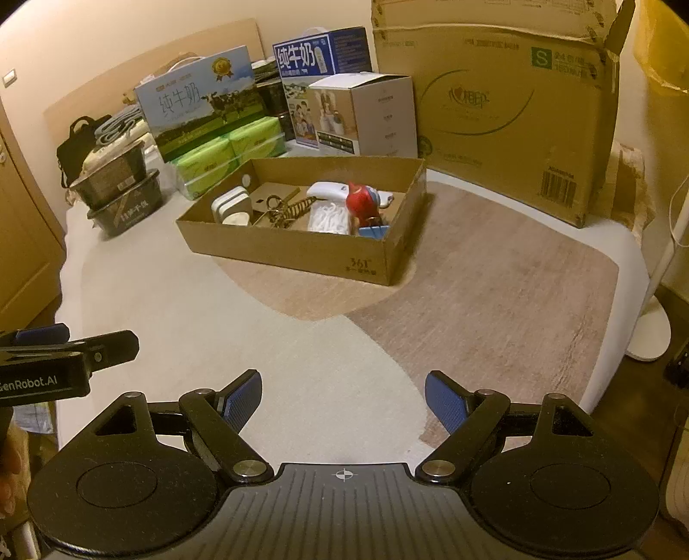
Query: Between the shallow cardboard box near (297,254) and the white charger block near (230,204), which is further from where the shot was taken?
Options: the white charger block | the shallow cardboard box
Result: the white charger block
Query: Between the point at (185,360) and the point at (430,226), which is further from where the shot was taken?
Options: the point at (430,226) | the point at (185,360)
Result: the point at (430,226)
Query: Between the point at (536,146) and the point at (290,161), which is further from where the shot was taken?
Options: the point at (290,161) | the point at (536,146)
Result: the point at (290,161)
